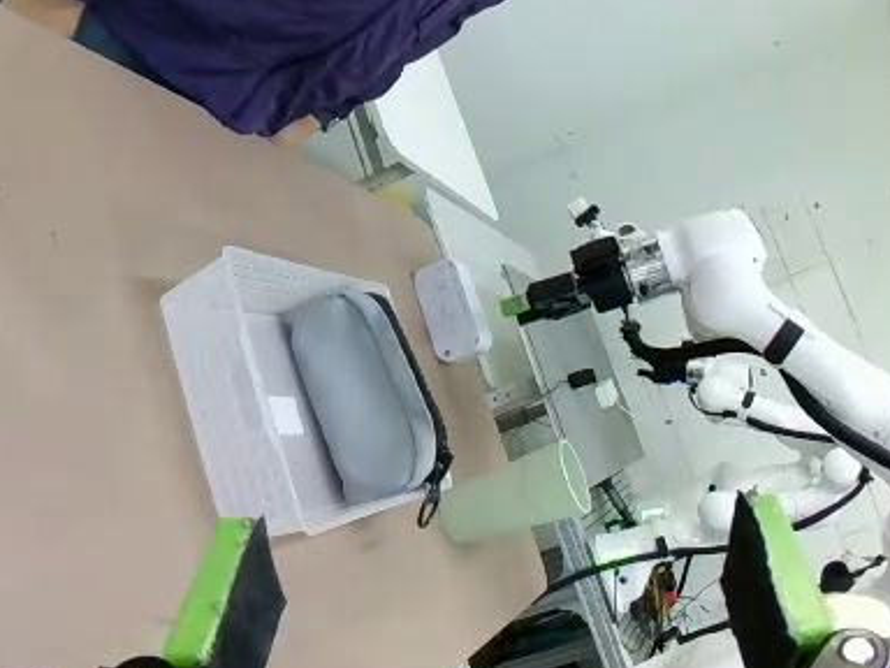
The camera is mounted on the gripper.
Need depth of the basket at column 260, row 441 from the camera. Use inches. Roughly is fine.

22 inches

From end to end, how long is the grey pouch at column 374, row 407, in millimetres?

179 millimetres

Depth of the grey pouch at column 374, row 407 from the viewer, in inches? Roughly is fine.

27 inches

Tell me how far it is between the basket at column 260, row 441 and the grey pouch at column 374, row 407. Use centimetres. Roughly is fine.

16 centimetres

